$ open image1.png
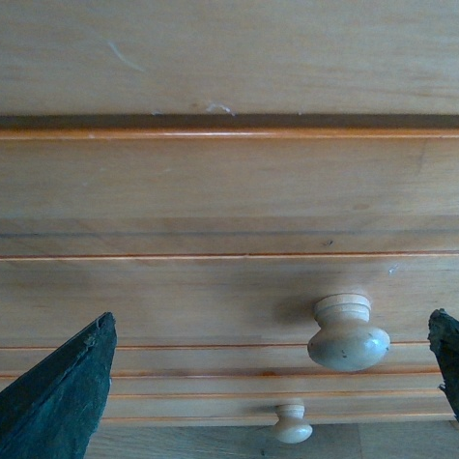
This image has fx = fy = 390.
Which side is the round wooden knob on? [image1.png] right
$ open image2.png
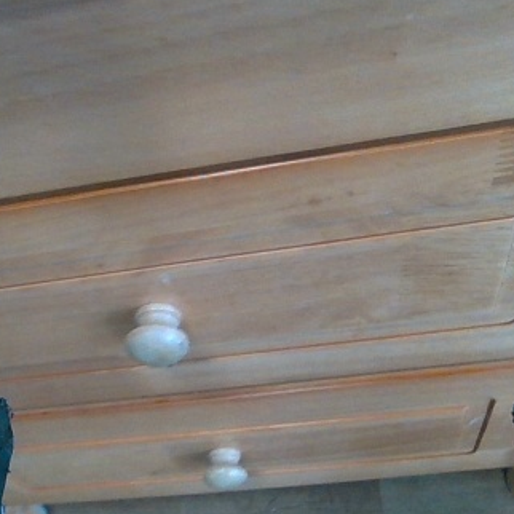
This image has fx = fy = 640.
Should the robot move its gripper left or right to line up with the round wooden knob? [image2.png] left
